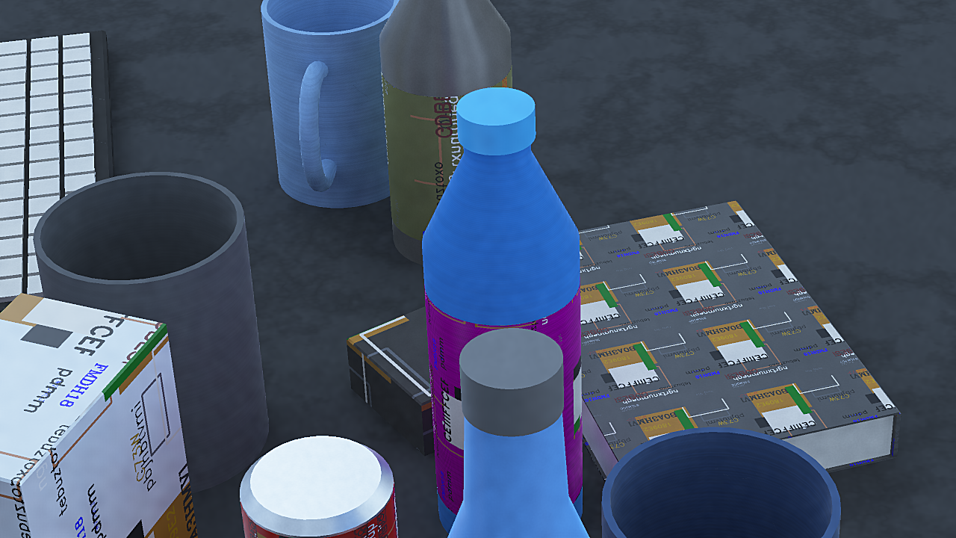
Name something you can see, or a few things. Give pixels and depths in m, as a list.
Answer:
- mug (187,300): 0.858 m

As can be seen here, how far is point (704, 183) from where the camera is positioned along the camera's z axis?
1.113 meters

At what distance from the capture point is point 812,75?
1.210m

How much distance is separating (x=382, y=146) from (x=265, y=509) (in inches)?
16.89

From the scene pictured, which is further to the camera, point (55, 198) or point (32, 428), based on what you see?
point (55, 198)

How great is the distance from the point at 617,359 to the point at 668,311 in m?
0.045

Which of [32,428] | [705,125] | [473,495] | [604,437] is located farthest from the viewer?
[705,125]

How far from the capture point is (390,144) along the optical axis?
40.66 inches

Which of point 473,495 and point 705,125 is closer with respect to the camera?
point 473,495

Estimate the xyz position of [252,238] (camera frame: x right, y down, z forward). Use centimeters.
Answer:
(-11.9, -1.6, 108.4)

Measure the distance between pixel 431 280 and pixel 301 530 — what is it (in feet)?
0.510

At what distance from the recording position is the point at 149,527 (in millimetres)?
755

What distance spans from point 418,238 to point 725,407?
21.3cm

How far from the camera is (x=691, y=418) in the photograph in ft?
2.954

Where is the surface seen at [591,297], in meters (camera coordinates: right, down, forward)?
(0.054, 0.013, 0.981)

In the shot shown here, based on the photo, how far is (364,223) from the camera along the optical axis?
42.99 inches

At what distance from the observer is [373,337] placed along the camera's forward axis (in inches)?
37.52

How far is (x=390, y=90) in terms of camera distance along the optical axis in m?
1.013
